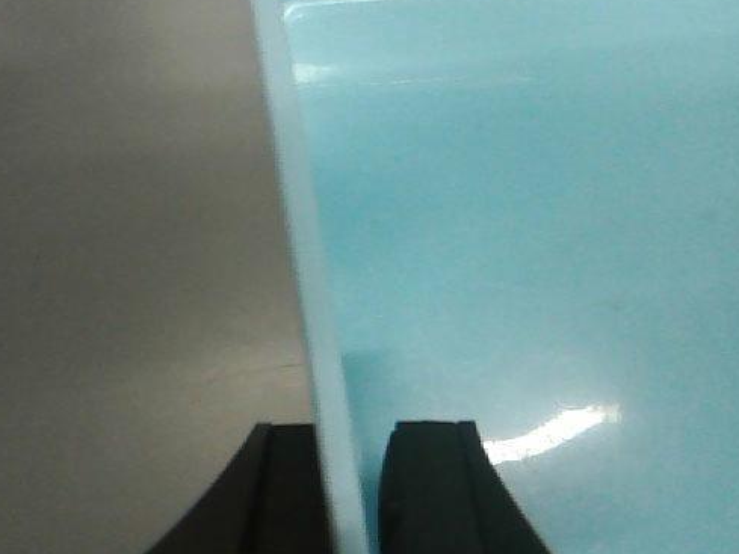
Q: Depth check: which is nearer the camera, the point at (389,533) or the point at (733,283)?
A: the point at (389,533)
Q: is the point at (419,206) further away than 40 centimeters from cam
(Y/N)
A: N
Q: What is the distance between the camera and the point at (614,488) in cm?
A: 16.4 centimeters
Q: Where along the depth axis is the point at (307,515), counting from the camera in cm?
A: 8.4 centimeters
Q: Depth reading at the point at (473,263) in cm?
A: 17.4 centimeters
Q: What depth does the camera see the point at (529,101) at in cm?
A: 19.1 centimeters
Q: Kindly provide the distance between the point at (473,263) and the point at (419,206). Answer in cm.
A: 1.8 centimeters
